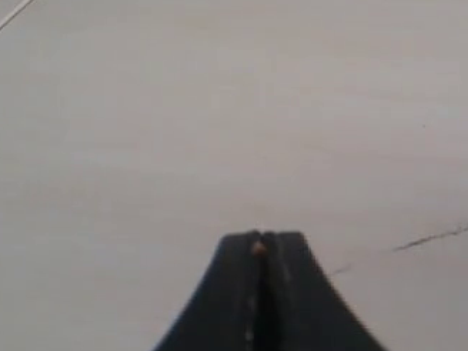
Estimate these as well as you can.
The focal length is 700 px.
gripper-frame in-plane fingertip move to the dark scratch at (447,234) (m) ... 0.107 to the right / 0.136 down
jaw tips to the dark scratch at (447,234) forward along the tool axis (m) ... 0.239
